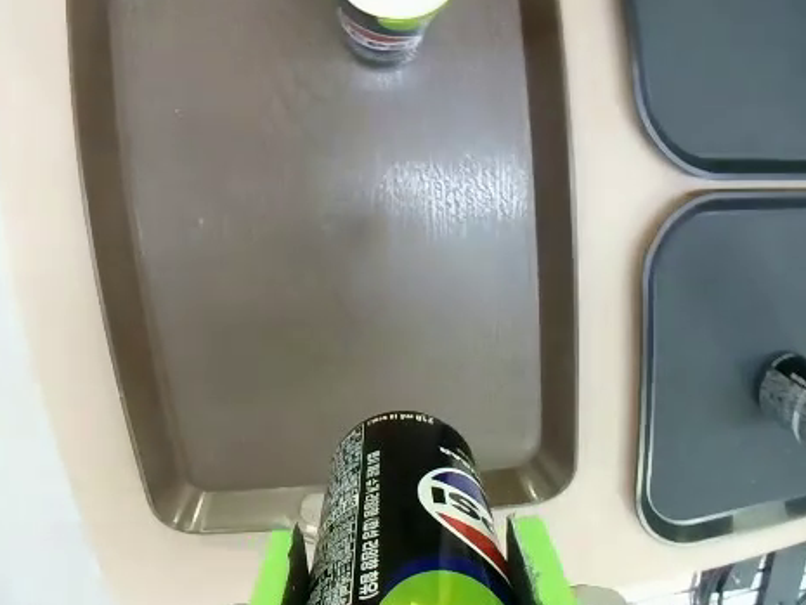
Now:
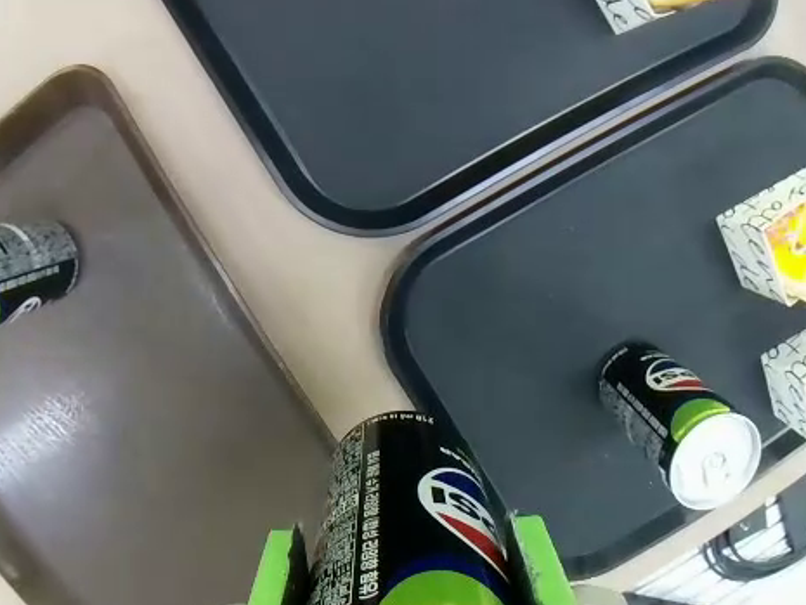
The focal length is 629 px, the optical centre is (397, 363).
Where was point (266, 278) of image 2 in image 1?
[574, 155]
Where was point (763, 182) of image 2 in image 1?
out of view
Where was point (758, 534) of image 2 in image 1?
[741, 592]
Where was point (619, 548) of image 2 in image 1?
[705, 529]
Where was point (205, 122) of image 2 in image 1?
[587, 7]
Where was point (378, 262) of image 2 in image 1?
[663, 192]
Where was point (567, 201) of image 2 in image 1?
[798, 223]
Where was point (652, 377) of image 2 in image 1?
out of view
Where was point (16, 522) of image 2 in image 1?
[153, 275]
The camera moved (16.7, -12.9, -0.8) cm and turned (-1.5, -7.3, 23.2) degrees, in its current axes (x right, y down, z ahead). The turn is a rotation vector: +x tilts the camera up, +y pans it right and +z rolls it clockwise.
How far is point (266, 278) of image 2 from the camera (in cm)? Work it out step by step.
Same point in image 1: (574, 155)
Lens distortion: too large to triangulate
Estimated depth ~ 35.3 cm
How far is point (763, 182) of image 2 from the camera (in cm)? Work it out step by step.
Same point in image 1: out of view, so can't triangulate
Estimated depth ~ 34.3 cm
